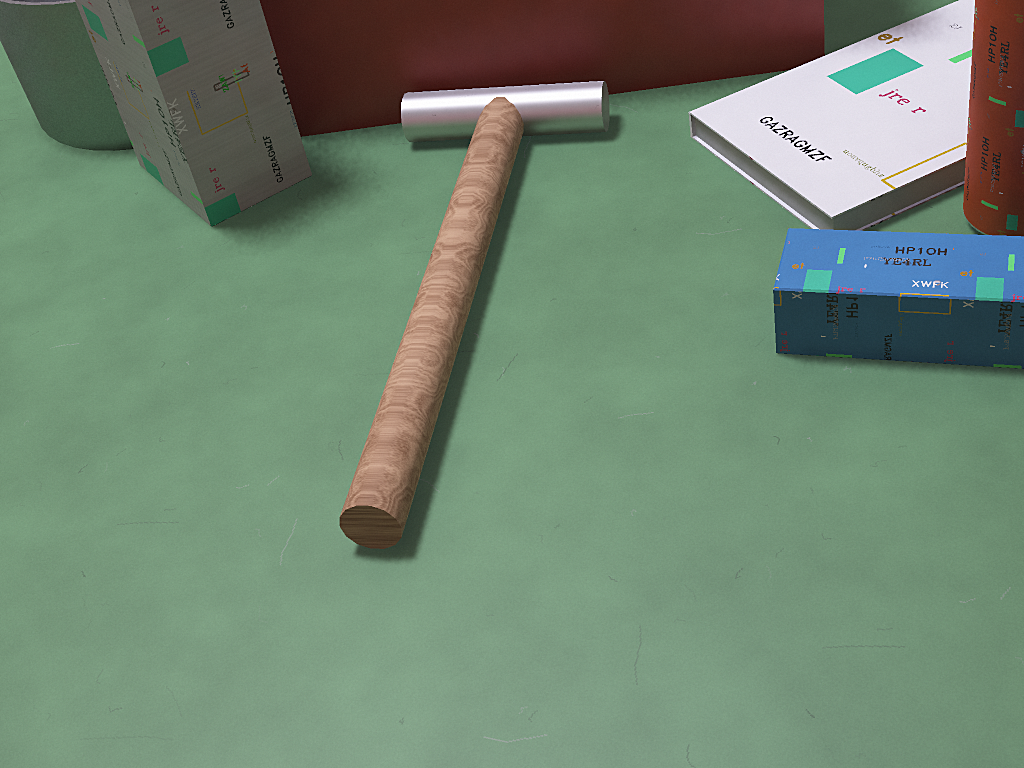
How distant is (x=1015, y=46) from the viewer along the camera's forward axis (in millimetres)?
558

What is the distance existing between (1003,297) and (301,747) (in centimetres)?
31.4

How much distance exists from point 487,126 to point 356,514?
270mm

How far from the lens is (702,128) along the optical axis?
28.35 inches

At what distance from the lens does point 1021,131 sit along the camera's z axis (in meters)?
0.580

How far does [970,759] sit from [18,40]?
0.635 meters

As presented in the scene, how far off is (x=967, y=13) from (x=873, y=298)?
0.272 m

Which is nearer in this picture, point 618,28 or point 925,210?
point 925,210

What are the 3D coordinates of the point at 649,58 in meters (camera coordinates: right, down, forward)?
(0.075, -0.178, 0.764)

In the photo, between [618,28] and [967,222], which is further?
[618,28]

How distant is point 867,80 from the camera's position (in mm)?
716

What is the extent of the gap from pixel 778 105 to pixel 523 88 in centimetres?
13.5

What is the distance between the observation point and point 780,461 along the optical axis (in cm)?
54.5

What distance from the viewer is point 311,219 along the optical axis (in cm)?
73.2

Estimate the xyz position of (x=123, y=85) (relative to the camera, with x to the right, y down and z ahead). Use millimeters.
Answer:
(-207, -159, 743)

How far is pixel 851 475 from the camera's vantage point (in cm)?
53.4

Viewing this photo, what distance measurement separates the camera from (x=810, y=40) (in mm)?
755

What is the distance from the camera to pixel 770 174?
67.4 centimetres

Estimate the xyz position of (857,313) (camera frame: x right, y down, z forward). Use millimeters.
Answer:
(140, -29, 566)

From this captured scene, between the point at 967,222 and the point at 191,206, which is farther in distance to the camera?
the point at 191,206

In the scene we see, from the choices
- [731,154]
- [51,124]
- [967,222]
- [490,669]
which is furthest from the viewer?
[51,124]

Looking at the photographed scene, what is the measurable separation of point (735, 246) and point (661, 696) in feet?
0.838

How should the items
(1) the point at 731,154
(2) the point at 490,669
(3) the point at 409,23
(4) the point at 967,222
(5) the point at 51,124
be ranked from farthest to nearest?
(5) the point at 51,124 > (3) the point at 409,23 > (1) the point at 731,154 > (4) the point at 967,222 > (2) the point at 490,669
